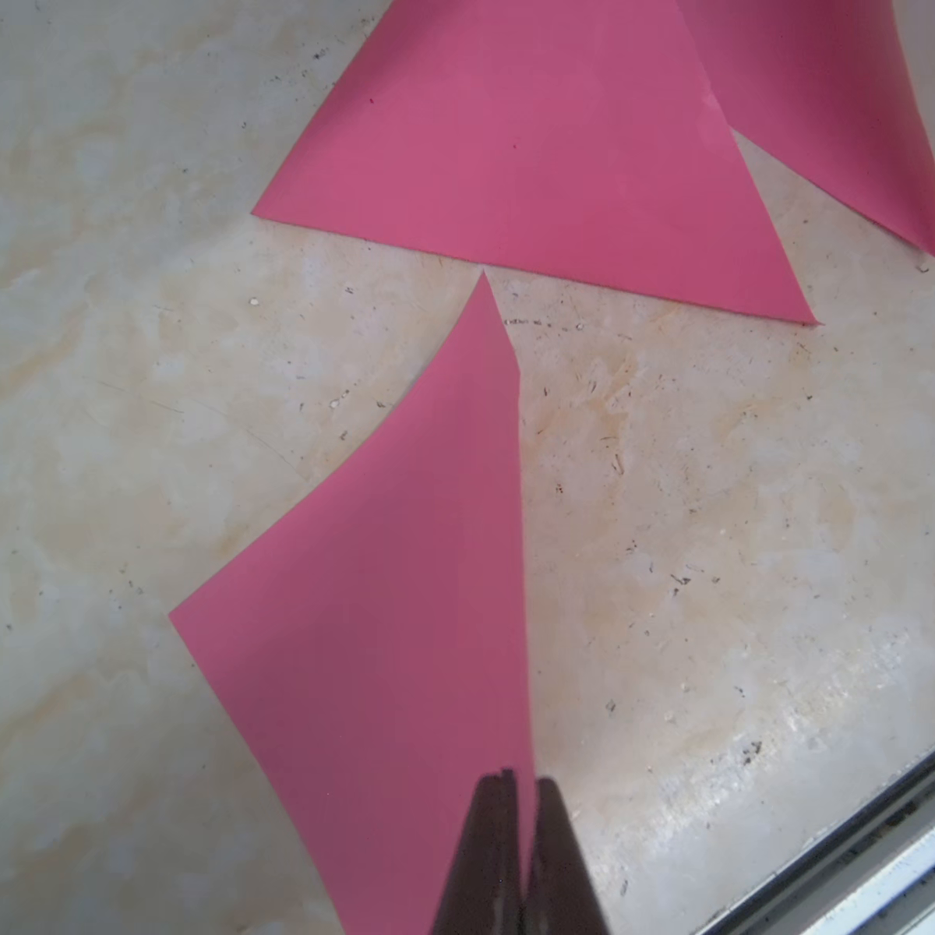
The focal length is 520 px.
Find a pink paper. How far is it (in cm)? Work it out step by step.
Position in the image: (355, 634)
Edges: (171, 617), (523, 603)
Apparent size = sqrt((523 - 171)^2 + (617 - 603)^2) = 352 px
Real size: about 14.0 cm
Distance from the camera = focal length * real size / apparent size = 520 * 14.0 / 352 = 20.7 cm
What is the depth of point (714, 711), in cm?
19.2
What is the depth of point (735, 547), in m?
0.203
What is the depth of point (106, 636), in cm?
20.8
